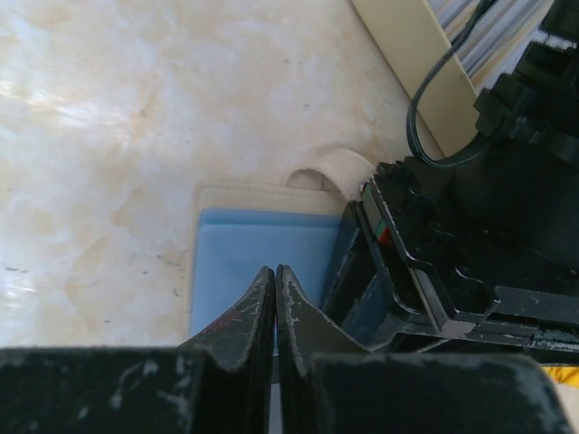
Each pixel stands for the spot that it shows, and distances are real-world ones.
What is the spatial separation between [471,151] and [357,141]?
74mm

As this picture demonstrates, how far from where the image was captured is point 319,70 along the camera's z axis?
0.609 ft

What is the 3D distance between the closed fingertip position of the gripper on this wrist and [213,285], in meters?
0.040

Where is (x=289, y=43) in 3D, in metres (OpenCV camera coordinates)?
(0.000, -0.079, 0.178)

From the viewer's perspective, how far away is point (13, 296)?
0.145 m

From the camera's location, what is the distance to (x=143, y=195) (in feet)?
0.525

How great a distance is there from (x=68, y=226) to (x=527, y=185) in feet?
0.524

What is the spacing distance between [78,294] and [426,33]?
0.611 feet

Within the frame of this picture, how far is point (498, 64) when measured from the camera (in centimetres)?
18.5

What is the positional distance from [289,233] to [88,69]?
108 millimetres

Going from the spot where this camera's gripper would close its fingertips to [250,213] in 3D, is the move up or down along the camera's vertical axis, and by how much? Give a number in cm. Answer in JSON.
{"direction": "up", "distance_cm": 2.3}

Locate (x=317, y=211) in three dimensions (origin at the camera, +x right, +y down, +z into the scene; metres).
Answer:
(0.014, -0.003, 0.194)

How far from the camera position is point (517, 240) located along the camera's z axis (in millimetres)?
120

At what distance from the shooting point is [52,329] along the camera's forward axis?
0.152 metres

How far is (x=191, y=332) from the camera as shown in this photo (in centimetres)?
17.4

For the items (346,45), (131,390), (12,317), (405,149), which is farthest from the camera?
(405,149)

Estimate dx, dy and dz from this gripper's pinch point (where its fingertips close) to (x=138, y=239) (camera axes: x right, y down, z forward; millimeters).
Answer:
(-57, -12, 13)

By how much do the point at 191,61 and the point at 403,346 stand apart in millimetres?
136

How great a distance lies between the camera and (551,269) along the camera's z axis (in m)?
0.116

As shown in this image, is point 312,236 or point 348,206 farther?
point 312,236

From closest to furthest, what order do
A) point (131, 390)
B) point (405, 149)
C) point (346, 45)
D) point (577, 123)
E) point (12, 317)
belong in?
point (131, 390) < point (577, 123) < point (12, 317) < point (346, 45) < point (405, 149)

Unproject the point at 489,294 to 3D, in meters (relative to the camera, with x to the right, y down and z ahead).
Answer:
(0.053, 0.021, 0.104)

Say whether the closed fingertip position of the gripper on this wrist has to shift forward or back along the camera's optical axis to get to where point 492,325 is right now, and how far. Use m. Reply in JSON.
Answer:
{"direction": "back", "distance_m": 0.035}

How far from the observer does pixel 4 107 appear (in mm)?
137

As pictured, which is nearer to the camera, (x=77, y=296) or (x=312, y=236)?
(x=77, y=296)

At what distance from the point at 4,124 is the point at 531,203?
17.7 cm

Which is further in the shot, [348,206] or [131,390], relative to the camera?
[348,206]
